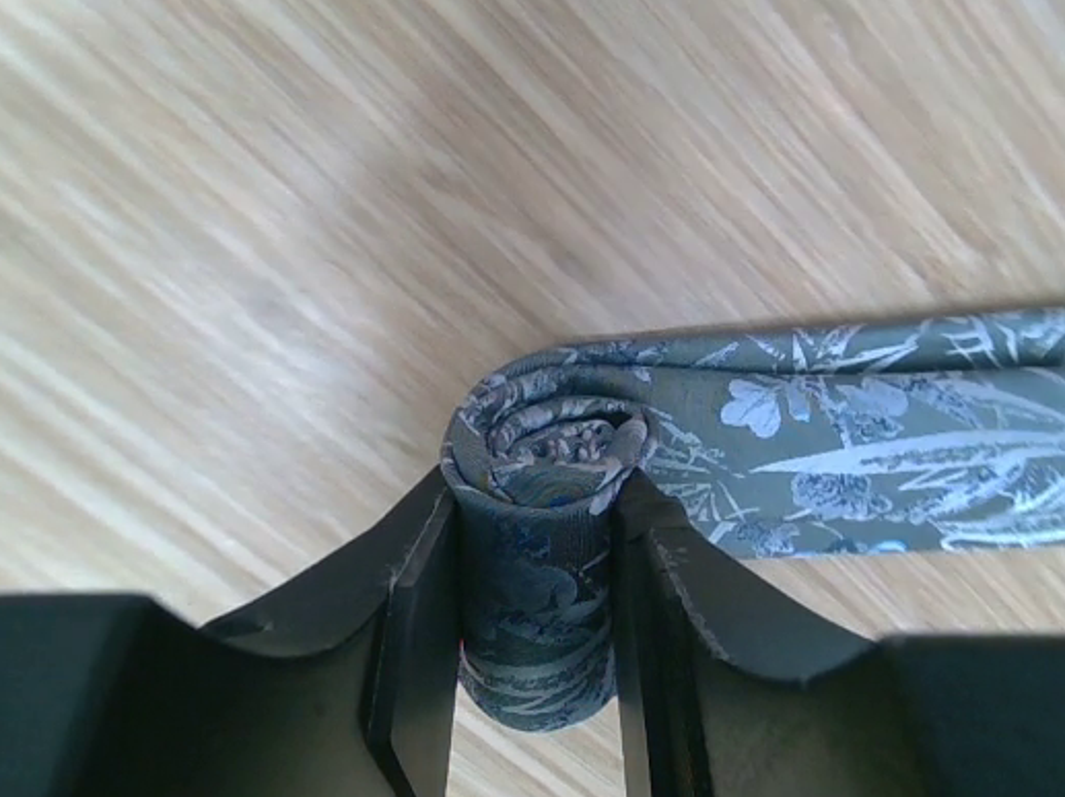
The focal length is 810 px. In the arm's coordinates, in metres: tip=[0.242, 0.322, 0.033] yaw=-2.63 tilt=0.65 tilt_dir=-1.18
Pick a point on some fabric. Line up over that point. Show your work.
Fabric: pixel (1041, 427)
Spot straight below the gripper: (538, 487)
Gap right in the picture ≈ 0.109 m
Gap up in the picture ≈ 0.005 m
Picture right, in the arm's axes = (cos(yaw), sin(yaw)) = (cos(-2.63), sin(-2.63)) = (-0.872, -0.490)
Picture up, in the arm's axes = (-sin(yaw), cos(yaw)) = (0.490, -0.872)
Move = gap right · picture right + gap up · picture up = 0.109 · (-0.872, -0.490) + 0.005 · (0.490, -0.872) = (-0.093, -0.058) m
Goal = tip + move = (0.242, 0.322) + (-0.093, -0.058) = (0.149, 0.264) m
Length of the move = √((-0.093)² + (-0.058)²) = 0.110 m
Lined up before moving (within 0.02 m)? 0.110 ≥ 0.02, so no
